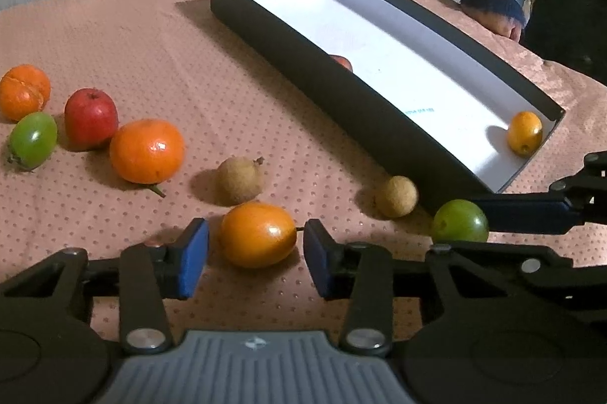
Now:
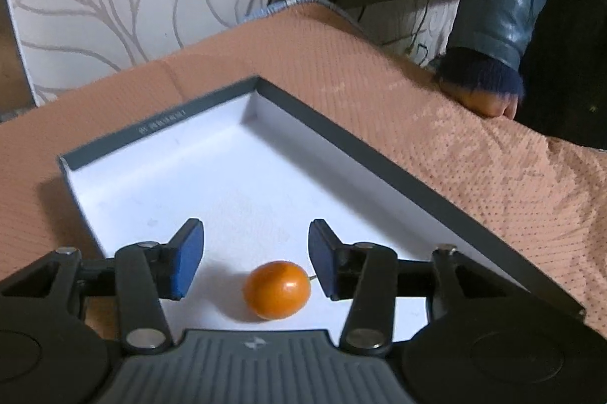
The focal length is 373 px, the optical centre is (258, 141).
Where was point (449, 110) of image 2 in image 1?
[468, 22]
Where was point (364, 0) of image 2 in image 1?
out of view
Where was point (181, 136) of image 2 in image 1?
out of view
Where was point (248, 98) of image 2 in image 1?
out of view
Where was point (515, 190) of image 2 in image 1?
hidden
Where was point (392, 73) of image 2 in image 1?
out of view
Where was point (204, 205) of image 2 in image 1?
[307, 23]
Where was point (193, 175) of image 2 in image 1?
[296, 10]
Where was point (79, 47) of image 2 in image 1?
out of view
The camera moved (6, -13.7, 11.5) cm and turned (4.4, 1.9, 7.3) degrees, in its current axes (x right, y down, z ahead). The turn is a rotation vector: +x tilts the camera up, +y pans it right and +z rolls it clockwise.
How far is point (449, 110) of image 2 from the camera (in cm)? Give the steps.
Match in image 1: (468, 22)
Lens distortion: too large to triangulate
Depth: about 35.7 cm
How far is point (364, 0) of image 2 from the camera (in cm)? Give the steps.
Match in image 1: out of view, so can't triangulate
Depth: about 65.3 cm
